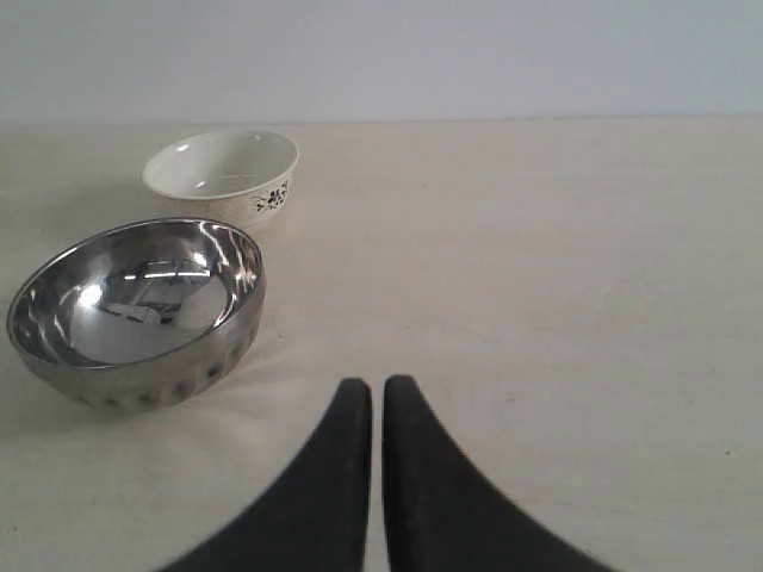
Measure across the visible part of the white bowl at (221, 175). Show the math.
Real size ≈ 12.7 cm
Opposite edges: (152, 157), (291, 188)
Size in pixels = √((291 − 152)² + (188 − 157)²) = 142 px
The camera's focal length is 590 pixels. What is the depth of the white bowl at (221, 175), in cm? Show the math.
Distance = focal length × real size ÷ size in pixels = 590 × 12.7 ÷ 142 = 52.8 cm
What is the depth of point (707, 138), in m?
0.60
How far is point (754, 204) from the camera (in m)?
0.49
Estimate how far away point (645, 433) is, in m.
0.32
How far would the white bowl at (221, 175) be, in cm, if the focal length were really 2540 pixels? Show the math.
Distance = focal length × real size ÷ size in pixels = 2540 × 12.7 ÷ 142 = 227.2 cm
